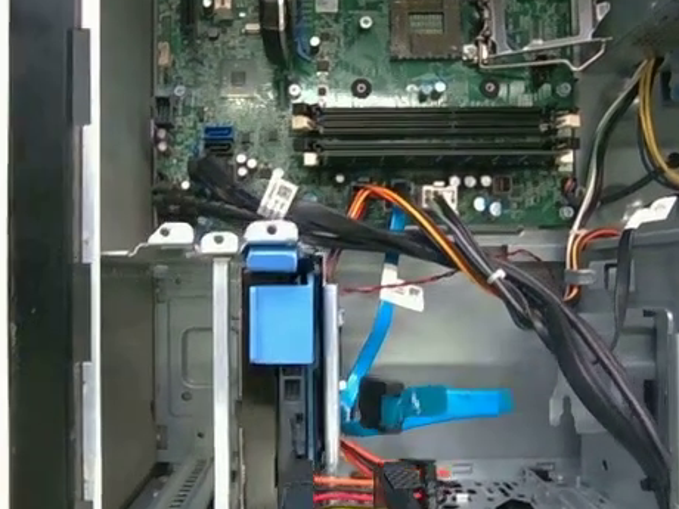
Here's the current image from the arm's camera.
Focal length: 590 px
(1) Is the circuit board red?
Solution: No, it's green.
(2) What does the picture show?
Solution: The inside of an open desktop computer case, with a green circuit board, bundles of cables and blue plastic parts.
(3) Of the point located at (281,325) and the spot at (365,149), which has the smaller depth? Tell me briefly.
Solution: Going with the point located at (281,325).
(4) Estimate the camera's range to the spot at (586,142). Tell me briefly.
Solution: I'd say 35.6 centimetres.
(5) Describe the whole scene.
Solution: An open computer case shows a green circuit board with memory slots and a processor socket at the top. Bundled black cables run across the middle to the lower right, along with orange, yellow and red wires. Below the board is a grey metal bay area with a dark part that has blue plastic pieces, and a flat blue cable with a black connector.
